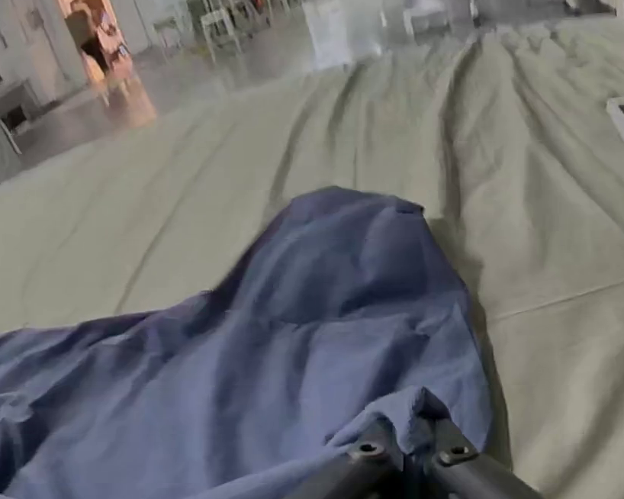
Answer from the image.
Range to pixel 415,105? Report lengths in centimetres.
59.2
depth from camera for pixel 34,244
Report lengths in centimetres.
68.5
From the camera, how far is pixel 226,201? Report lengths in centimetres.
54.1
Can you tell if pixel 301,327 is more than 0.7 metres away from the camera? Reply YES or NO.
NO
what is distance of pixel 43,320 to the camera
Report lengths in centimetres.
48.1
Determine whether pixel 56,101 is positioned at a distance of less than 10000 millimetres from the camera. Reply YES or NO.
YES
